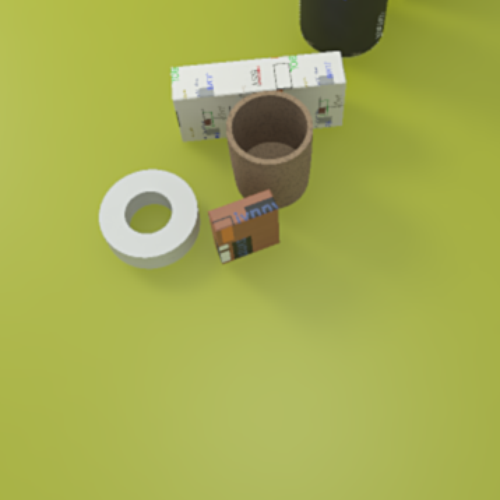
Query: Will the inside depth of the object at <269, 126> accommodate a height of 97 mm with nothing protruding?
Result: no
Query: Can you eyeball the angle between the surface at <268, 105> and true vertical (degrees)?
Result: about 0 degrees
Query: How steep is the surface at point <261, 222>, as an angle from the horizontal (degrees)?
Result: about 89 degrees
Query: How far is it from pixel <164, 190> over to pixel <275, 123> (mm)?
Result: about 89 mm
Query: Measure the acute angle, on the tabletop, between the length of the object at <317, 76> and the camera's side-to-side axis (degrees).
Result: about 6 degrees
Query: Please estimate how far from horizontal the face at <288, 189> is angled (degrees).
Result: about 88 degrees
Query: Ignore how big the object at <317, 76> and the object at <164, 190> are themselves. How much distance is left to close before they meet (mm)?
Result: about 36 mm
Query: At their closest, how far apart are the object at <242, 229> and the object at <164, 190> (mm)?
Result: about 14 mm
